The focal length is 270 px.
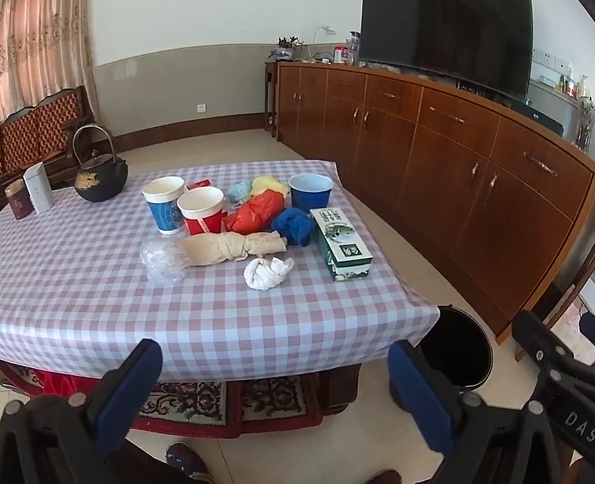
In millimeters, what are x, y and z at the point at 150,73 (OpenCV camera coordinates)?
(-1356, -1673, 1931)

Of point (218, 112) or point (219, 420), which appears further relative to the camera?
point (218, 112)

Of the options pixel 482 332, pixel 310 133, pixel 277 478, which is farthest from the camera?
pixel 310 133

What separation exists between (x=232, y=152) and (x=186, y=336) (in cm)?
209.4

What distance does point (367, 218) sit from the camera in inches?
55.12

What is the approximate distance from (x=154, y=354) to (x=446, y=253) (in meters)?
1.18

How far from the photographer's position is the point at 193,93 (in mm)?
2263

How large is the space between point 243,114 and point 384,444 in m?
2.93

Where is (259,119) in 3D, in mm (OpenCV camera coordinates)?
(-390, -1356, 2723)

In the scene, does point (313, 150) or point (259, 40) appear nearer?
point (313, 150)

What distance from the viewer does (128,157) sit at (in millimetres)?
2105

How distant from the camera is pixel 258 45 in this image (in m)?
2.20

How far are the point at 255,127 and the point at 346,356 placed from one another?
2841 millimetres

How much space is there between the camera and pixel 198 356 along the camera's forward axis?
0.29 meters

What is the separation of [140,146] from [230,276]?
268.4 centimetres

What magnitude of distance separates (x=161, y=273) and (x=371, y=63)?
160.2 cm

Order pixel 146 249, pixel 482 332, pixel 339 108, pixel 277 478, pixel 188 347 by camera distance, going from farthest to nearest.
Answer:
pixel 339 108
pixel 482 332
pixel 277 478
pixel 146 249
pixel 188 347

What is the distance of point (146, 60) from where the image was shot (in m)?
1.83

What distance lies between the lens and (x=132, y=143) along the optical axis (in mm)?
2250

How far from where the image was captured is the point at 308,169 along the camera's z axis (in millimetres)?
684

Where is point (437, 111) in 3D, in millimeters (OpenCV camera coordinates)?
(579, -535, 897)

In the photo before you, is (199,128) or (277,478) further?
(199,128)

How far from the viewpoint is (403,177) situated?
3.876 ft
